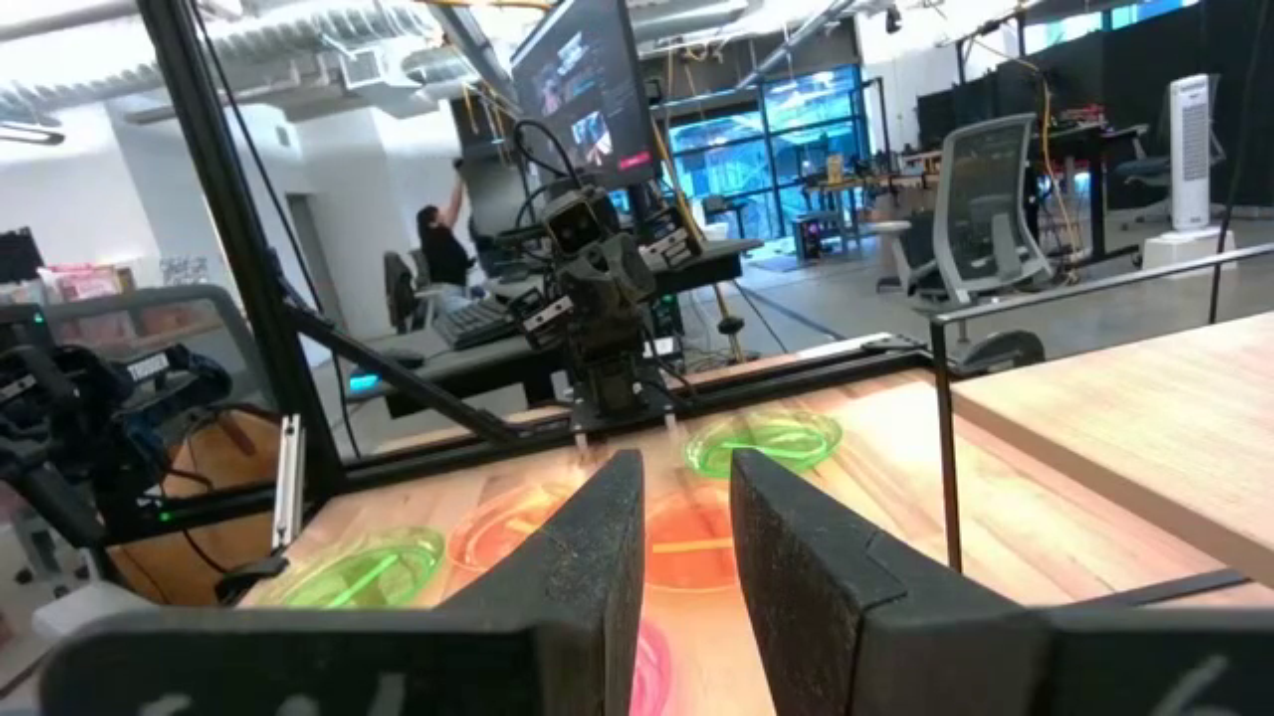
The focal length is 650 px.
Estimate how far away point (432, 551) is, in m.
0.57
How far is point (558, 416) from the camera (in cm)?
81.9
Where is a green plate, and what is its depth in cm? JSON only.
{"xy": [793, 436], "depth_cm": 65.5}
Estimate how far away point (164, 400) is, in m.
0.83
